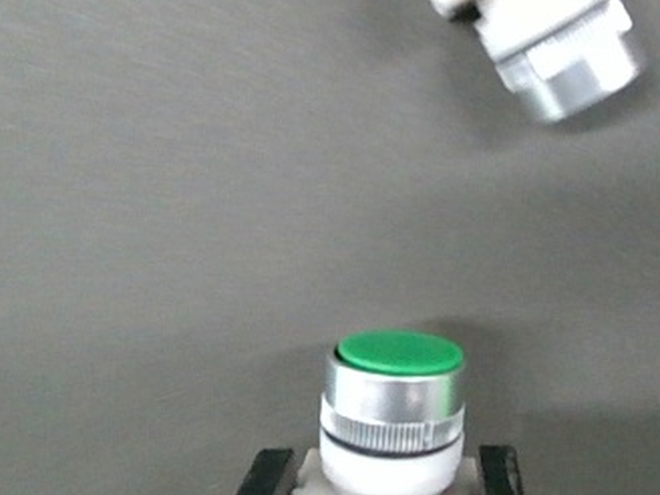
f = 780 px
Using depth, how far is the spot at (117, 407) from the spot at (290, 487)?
6.1 centimeters
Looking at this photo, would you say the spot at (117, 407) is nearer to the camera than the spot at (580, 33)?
no
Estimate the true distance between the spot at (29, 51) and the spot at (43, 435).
9.2 centimeters
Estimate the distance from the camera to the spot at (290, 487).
15.7 centimeters
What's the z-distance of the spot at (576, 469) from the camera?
18.7 centimeters
